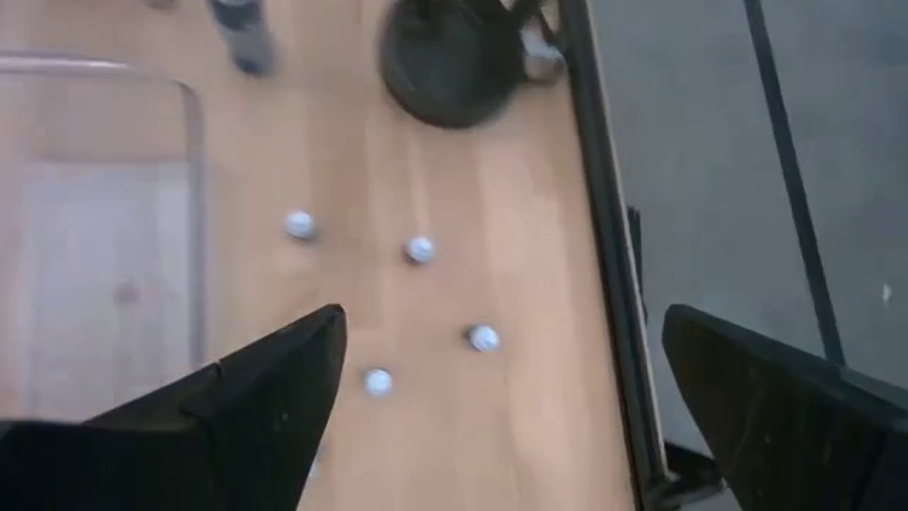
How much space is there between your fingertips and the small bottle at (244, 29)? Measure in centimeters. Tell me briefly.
Approximately 31.2 cm.

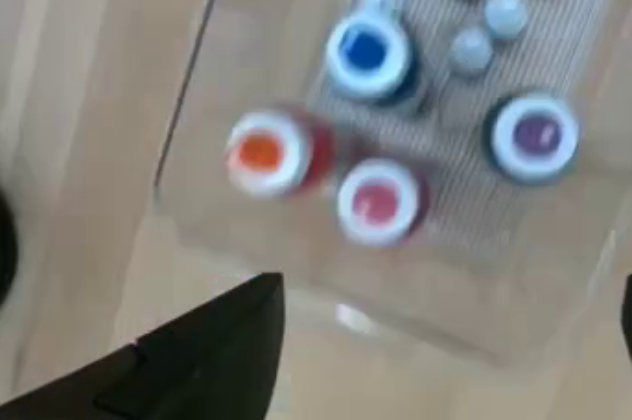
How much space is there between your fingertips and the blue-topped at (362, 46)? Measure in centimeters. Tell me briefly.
Approximately 11.6 cm.

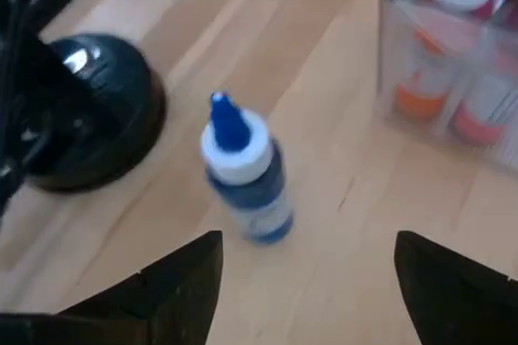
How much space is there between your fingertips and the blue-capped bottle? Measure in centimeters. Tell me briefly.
Approximately 4.7 cm.

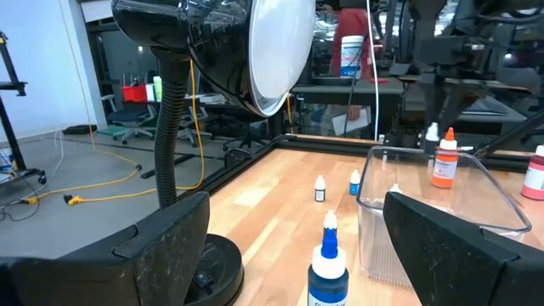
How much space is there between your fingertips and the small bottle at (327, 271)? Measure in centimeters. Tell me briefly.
Approximately 13.2 cm.

